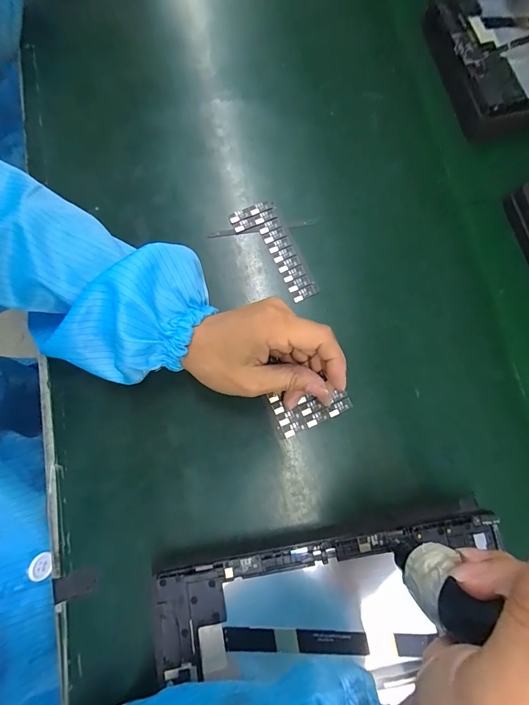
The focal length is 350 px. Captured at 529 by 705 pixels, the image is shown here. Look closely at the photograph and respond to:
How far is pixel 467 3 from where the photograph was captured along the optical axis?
1.132 feet

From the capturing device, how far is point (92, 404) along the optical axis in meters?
0.286

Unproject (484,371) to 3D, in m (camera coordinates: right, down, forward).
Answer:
(0.184, 0.015, 0.289)

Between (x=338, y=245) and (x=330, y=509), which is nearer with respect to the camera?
(x=330, y=509)

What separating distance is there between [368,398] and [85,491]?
23.9 cm

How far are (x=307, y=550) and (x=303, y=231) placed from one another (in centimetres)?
26.0

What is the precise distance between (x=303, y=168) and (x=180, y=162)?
0.389 feet

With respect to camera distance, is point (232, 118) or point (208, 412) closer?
point (208, 412)

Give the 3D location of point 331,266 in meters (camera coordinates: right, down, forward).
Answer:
(0.060, -0.076, 0.309)

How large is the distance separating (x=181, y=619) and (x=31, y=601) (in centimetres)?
13.0

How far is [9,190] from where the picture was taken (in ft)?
0.806

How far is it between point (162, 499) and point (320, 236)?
0.856 feet

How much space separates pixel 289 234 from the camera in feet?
1.036

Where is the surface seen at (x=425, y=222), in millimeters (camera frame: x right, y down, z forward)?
(146, -119, 316)

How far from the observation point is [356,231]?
1.038ft

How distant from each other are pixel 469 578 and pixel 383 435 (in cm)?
14.5

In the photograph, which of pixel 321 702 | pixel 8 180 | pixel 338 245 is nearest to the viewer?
pixel 321 702

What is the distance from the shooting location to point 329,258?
311 millimetres

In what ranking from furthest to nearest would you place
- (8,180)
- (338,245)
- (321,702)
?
(338,245)
(8,180)
(321,702)

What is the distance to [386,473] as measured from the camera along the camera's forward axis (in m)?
0.277

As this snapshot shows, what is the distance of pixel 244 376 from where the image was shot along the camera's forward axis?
23.5cm

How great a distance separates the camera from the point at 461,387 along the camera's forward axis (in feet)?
0.944

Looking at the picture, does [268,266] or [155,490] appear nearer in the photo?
[155,490]
